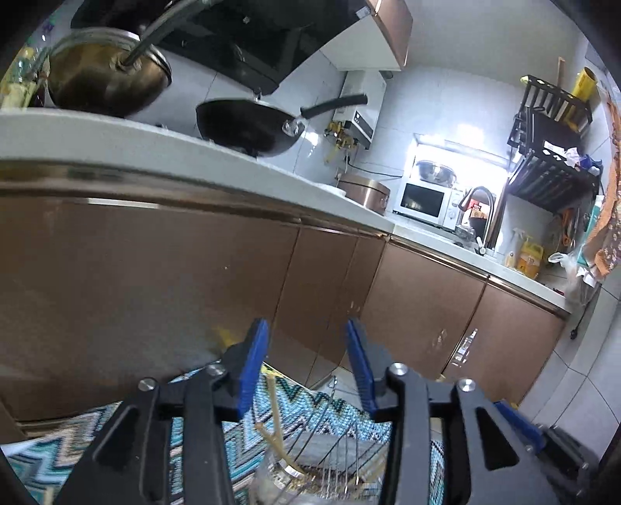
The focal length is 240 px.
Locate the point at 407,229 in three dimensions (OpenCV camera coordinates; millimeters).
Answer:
(405, -129, 901)

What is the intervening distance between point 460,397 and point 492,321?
0.937 m

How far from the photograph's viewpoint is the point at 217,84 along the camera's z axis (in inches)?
26.15

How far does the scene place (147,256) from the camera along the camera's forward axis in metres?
0.232

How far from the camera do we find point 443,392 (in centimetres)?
6.8

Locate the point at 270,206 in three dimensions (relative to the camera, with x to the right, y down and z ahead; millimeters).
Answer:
(-58, -87, 367)

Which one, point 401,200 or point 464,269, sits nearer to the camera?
point 464,269

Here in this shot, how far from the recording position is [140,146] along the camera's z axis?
0.173 meters

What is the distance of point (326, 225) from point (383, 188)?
909 mm

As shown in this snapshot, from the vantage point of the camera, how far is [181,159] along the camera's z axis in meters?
0.218

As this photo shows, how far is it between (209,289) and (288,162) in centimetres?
97.1

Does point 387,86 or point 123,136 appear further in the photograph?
point 387,86

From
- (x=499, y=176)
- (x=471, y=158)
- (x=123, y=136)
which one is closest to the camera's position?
(x=123, y=136)

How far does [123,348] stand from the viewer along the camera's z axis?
0.230 m

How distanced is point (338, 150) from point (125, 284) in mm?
1468

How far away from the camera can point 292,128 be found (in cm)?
53.2

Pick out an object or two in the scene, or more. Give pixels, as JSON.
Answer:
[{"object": "pale wooden chopstick", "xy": [278, 423]}, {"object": "wire utensil rack", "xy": [344, 437]}, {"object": "zigzag-patterned cloth", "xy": [46, 458]}]

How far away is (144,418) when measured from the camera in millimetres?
50
